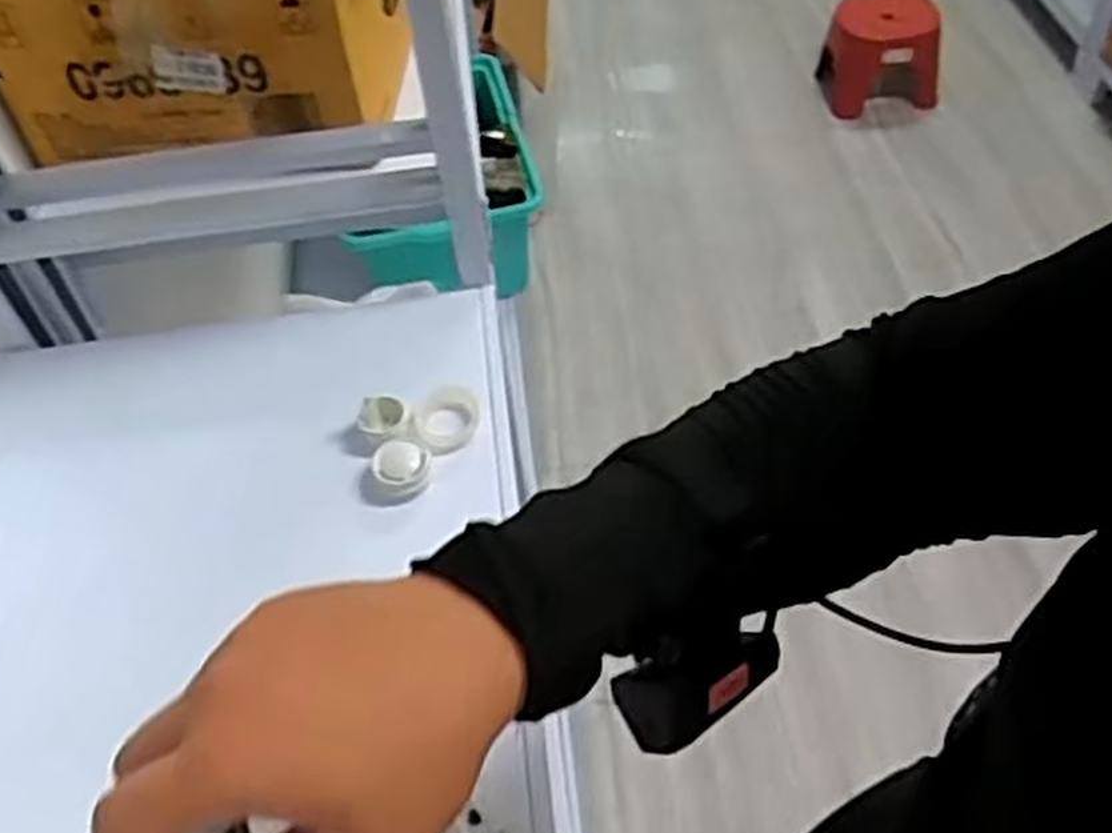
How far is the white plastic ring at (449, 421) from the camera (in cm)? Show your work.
Edges: (445, 386), (445, 455)
Physical span: about 5.0 cm
Span in the image = 455 - 386 = 69 px
Focal length: about 1060 px
Distance from the camera = focal length * physical span / span in the image = 1060 * 5.0 / 69 = 76.8 cm
